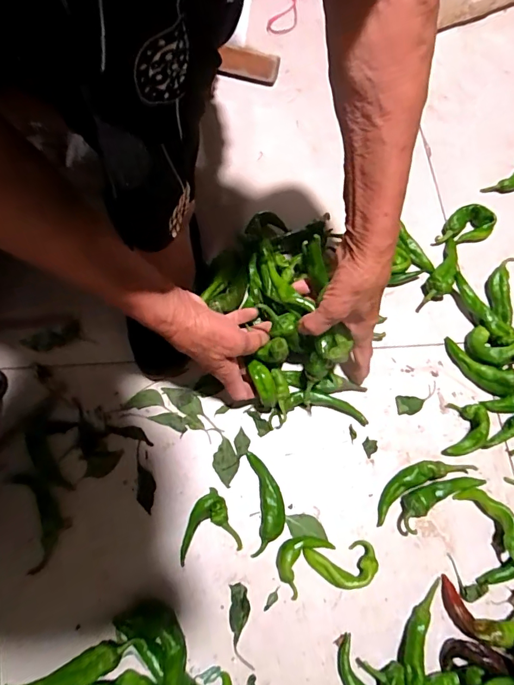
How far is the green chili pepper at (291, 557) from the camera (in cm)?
42.7
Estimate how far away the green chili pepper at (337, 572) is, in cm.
42.3
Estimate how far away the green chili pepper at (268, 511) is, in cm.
44.1
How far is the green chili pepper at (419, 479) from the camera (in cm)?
45.4
